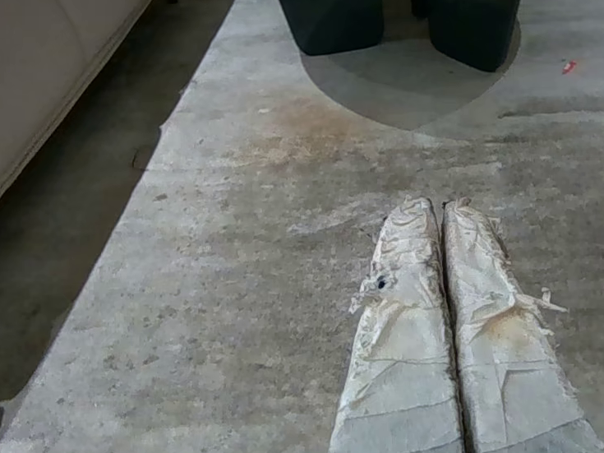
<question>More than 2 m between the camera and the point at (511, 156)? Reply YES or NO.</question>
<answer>NO</answer>
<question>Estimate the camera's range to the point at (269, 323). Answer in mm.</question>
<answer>It's roughly 879 mm from the lens.</answer>
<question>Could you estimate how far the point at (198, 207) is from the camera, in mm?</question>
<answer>1113 mm, roughly.</answer>
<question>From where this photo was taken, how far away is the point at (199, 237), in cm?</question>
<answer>Looks like 105.4 cm.</answer>
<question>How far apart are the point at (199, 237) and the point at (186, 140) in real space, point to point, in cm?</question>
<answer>About 33.0 cm.</answer>
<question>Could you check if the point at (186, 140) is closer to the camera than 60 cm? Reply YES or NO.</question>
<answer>NO</answer>
